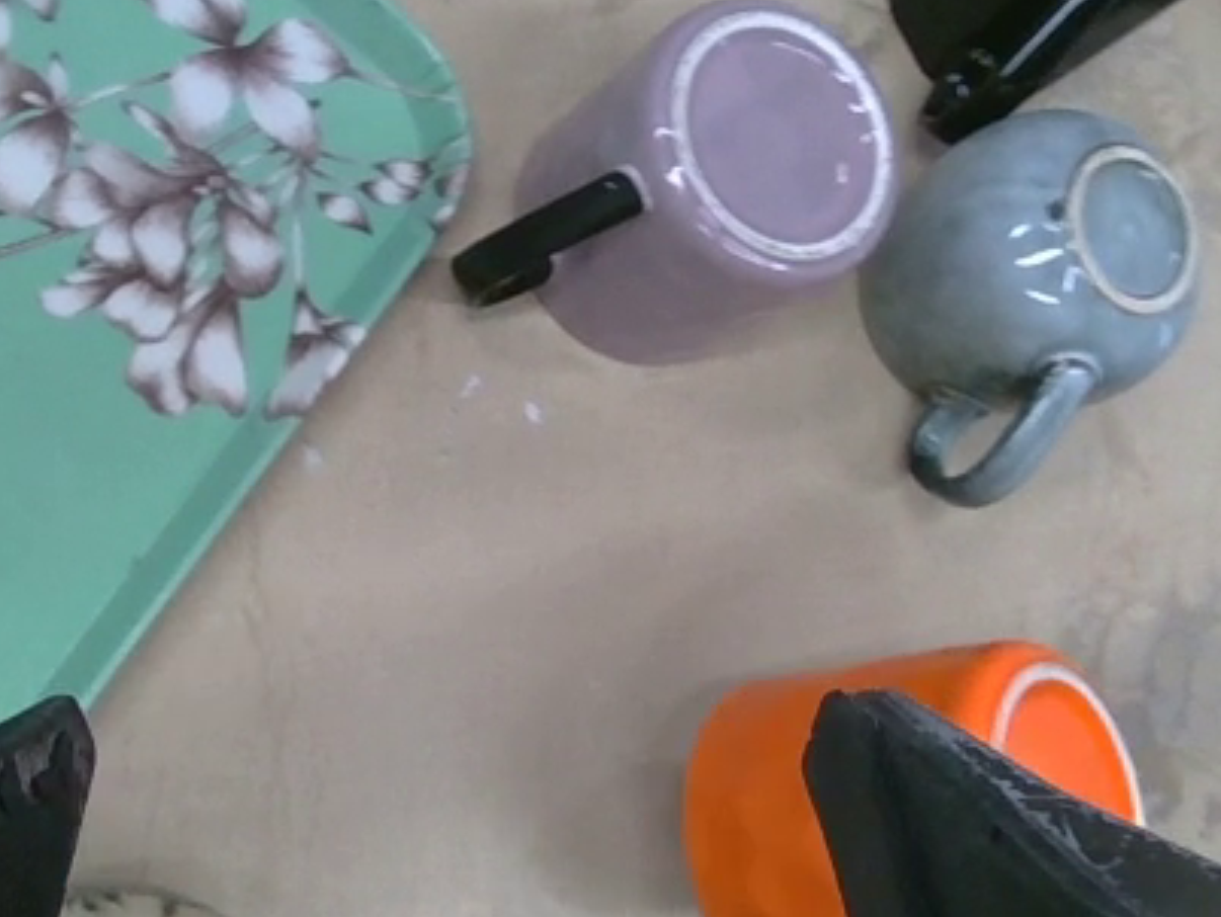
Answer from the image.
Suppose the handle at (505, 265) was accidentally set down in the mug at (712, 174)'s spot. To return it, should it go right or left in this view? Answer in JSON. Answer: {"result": "left"}
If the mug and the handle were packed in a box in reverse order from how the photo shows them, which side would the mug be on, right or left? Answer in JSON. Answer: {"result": "left"}
